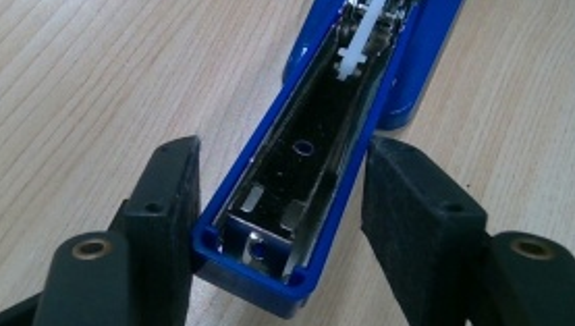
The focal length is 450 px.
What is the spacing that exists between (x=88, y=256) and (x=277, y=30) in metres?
0.143

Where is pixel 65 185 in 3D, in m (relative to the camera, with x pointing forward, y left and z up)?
(0.154, 0.080, -0.008)

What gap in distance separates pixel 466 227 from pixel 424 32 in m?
0.127

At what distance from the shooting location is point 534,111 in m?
0.176

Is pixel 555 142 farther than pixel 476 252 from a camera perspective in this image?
Yes

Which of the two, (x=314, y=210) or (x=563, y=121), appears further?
(x=563, y=121)

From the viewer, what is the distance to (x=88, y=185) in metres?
0.154

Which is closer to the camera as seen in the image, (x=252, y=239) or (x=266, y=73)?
(x=252, y=239)

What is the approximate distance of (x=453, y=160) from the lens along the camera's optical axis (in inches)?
6.55

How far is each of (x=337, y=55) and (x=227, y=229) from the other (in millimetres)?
61

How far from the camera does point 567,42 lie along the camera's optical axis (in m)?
0.190

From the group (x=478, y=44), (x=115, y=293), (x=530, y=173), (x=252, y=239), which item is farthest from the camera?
(x=478, y=44)

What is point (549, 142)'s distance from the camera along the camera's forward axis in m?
0.171

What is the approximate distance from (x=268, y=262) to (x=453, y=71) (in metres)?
0.132

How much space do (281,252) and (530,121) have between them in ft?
0.437

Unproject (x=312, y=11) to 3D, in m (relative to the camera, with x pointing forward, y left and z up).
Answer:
(0.178, -0.009, 0.060)

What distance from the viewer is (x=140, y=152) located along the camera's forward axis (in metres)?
0.161

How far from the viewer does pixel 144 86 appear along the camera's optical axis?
0.565ft

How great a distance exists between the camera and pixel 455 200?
0.069 m

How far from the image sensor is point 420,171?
0.077 metres

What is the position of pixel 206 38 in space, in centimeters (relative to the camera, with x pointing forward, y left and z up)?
(18.3, 3.4, 5.2)

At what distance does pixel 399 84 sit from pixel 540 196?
60mm

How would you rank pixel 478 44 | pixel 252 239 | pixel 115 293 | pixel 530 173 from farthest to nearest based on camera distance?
1. pixel 478 44
2. pixel 530 173
3. pixel 252 239
4. pixel 115 293
